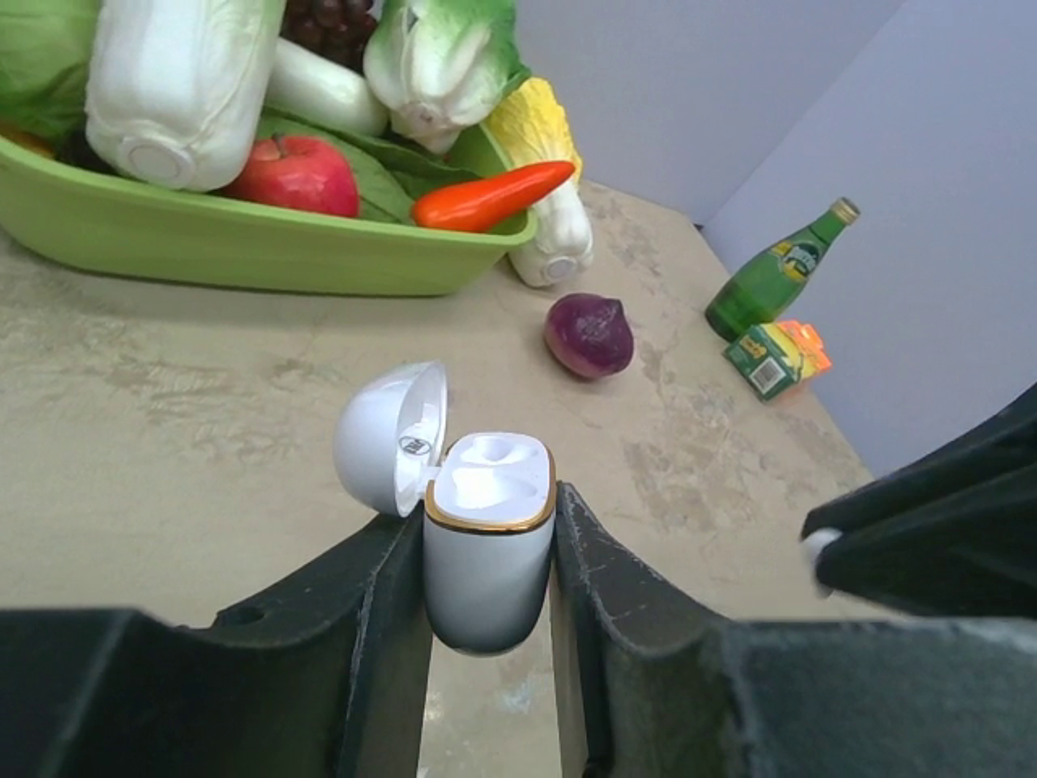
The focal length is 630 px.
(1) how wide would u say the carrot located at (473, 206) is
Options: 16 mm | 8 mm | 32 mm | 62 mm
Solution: 32 mm
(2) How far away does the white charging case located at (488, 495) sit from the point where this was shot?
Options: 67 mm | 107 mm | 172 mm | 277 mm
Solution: 107 mm
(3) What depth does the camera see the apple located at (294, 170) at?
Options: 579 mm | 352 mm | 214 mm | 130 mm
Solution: 352 mm
